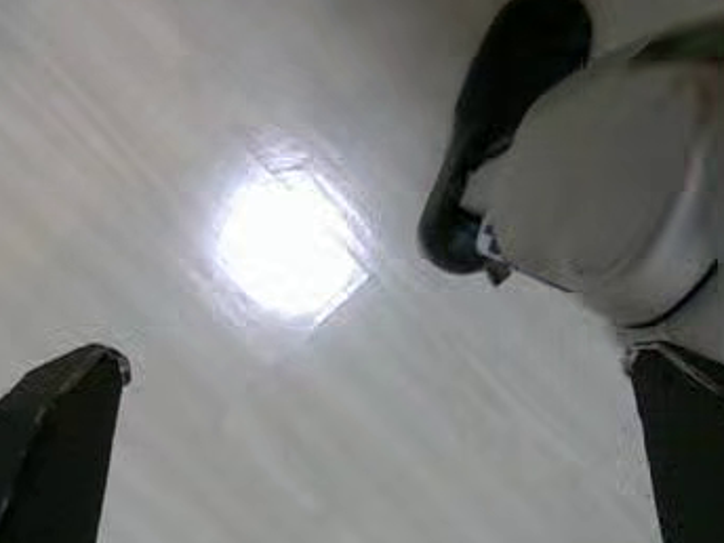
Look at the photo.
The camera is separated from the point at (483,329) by 0.627 m.
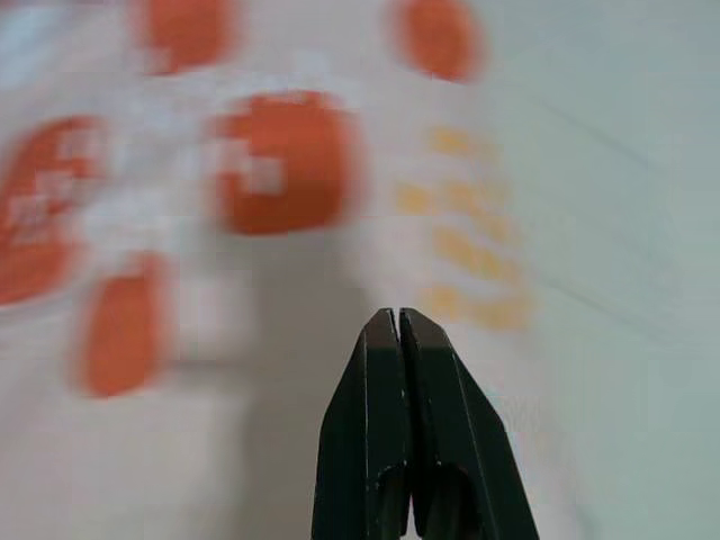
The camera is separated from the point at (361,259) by 0.182 m.
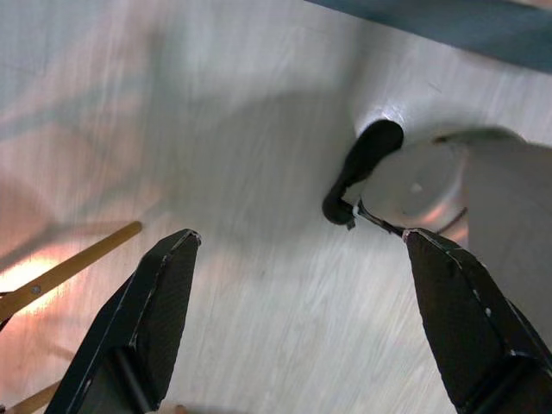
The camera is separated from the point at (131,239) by 0.641 m.
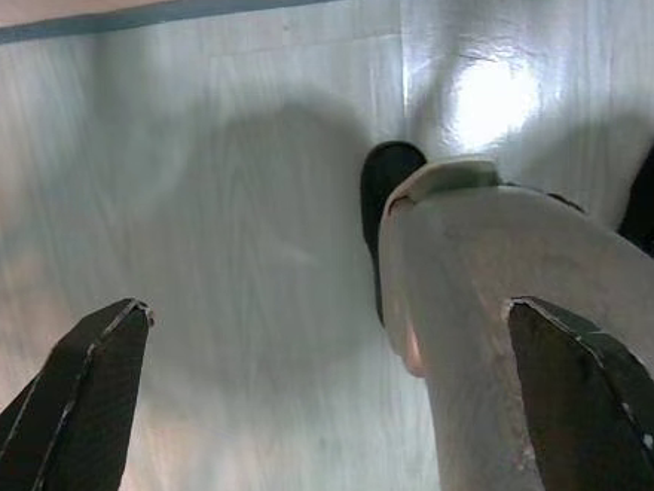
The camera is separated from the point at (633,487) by 0.075 m.
